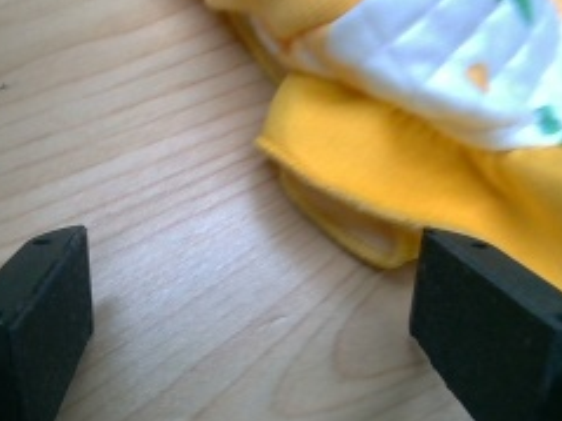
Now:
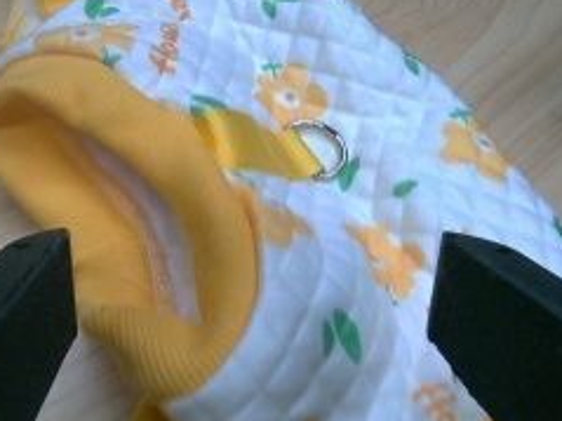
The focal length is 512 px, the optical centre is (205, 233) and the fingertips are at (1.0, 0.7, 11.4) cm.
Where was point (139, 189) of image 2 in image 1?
out of view
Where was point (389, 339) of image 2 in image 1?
[554, 34]
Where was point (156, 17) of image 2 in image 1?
out of view
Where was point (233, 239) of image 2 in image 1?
out of view
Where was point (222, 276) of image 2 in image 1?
out of view
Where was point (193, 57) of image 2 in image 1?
out of view
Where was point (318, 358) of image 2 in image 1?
[489, 4]
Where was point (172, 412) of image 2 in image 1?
[330, 33]
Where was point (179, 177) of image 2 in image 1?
out of view
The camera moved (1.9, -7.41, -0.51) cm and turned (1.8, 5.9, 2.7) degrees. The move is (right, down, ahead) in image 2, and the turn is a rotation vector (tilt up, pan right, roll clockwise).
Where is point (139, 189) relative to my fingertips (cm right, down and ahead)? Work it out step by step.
Same point in image 1: out of view, so can't triangulate
Depth by eye ~ 14.0 cm
Right of the camera = (x - centre x) * depth / focal length = (139 - 205) * 14.0 / 512 = -1.8 cm
Down from the camera = (y - centre y) * depth / focal length = (189 - 233) * 14.0 / 512 = -1.2 cm
Offset = (right, down, depth) - fingertips = (-1.8, -1.2, 14.0) - (1.0, 0.7, 11.4) = (-2.8, -1.9, 2.6) cm
Is that point where the fingertips would close? no
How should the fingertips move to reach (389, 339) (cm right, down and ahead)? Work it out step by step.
Same point in image 1: (554, 34)
Lens distortion: small
Corrected for the turn = (554, 34) rotated by (-1.8, -5.9, -2.7) degrees = (470, 50)
Disparity in y = 50 - 339 = -289 px
Pixels from centre = 50 - 233 = -183 px
Depth = (focal length * move down - pixels from centre * move ahead) / disparity = (512 * (-7.41) - (-183) * (-0.51)) / (-289) = (-3793.92 - 93.33) / (-289) = -3887.25 / (-289) = 13.5 cm
Right of the camera = (x - centre x) * depth / focal length = (389 - 205) * 13.5 / 512 = 4.9 cm
Down from the camera = (y - centre y) * depth / focal length = (339 - 233) * 13.5 / 512 = 2.8 cm
Offset = (right, down, depth) - fingertips = (4.9, 2.8, 13.5) - (1.0, 0.7, 11.4) = (3.9, 2.1, 2.1) cm
Is that point where the fingertips would close? no
